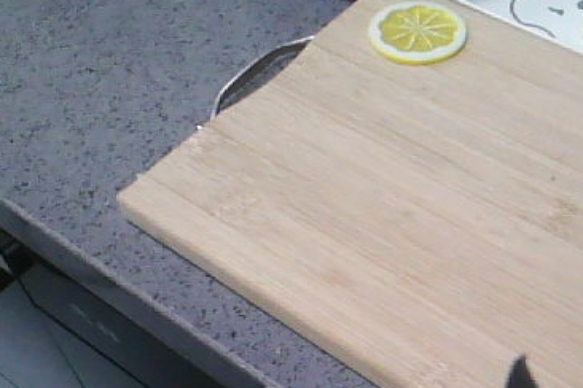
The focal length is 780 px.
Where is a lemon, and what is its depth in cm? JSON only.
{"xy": [413, 31], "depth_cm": 46.4}
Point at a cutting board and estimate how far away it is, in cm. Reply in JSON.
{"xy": [497, 202], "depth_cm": 38.7}
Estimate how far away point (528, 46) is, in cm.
45.9
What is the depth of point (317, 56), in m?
0.455
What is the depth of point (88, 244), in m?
0.394
